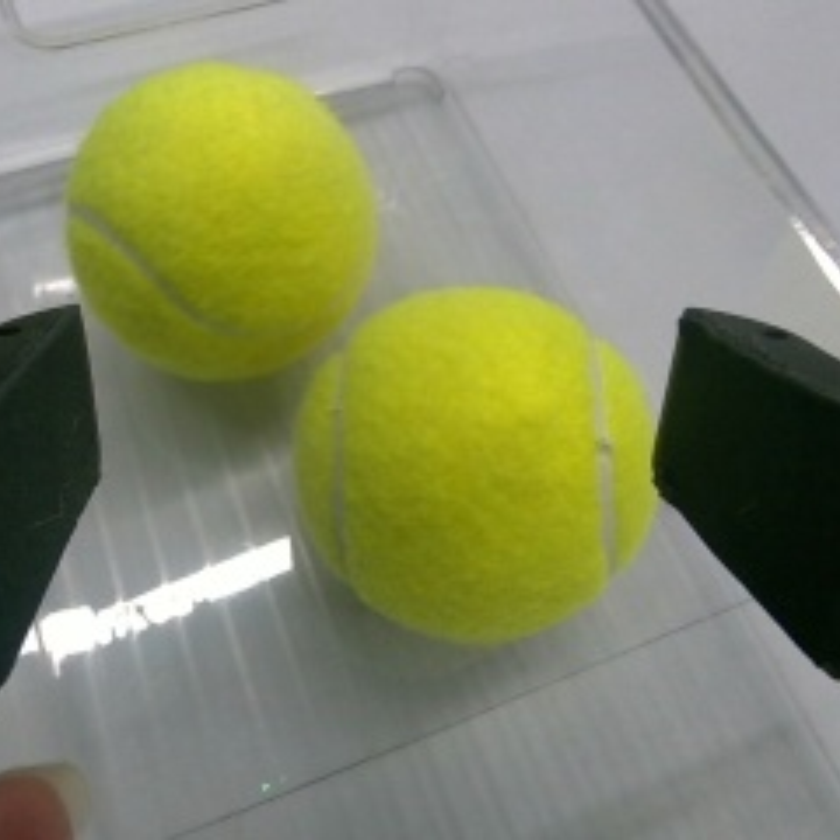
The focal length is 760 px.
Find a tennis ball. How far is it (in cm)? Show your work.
Pixel: (218, 187)
Opposite edges: (108, 108), (331, 331)
Span in the image = √((331 − 108)² + (331 − 108)²) = 315 px
Actual span ≈ 6.2 cm
Depth = focal length × actual span ÷ span in the image = 760 × 6.2 ÷ 315 = 15.0 cm
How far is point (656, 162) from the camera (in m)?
0.23
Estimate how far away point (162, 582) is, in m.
0.17
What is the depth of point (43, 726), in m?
0.16
